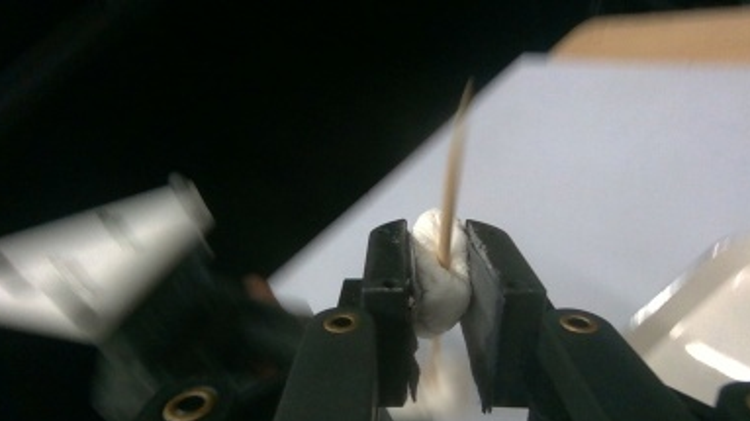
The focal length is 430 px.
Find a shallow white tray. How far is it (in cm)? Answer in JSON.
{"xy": [733, 324], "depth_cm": 19.8}
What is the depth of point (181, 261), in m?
0.161
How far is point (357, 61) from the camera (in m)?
0.905
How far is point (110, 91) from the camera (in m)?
0.758
